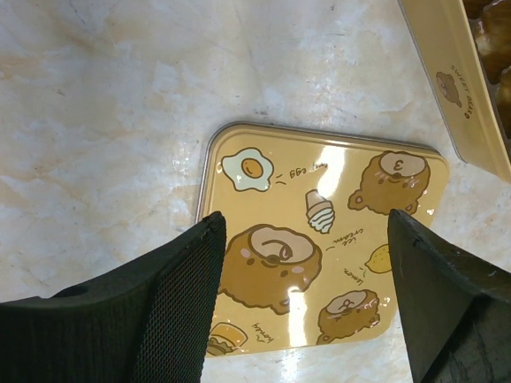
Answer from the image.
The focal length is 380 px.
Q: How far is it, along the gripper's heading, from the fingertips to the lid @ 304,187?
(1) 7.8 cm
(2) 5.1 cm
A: (1) 7.8 cm
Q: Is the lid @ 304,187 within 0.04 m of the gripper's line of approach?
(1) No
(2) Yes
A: (1) No
